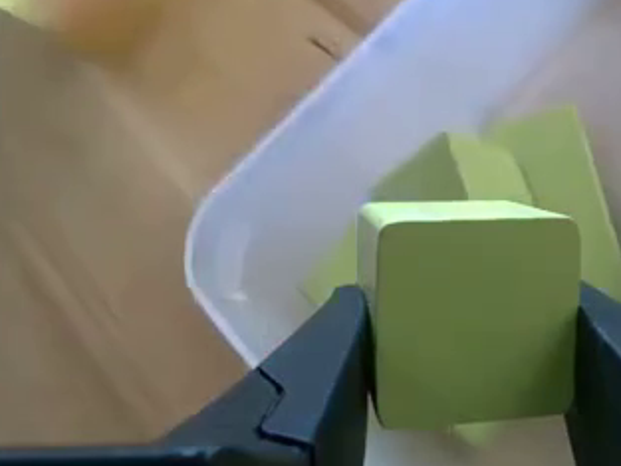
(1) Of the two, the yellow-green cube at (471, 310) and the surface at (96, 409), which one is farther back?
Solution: The surface at (96, 409) is further.
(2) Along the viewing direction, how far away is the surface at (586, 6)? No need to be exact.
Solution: Roughly 8in from the viewpoint.
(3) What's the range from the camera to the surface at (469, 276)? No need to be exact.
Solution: 3in from the camera.
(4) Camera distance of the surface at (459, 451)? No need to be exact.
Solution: The depth is 7in.
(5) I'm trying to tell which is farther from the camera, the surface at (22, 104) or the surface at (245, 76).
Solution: My answer is the surface at (22, 104).
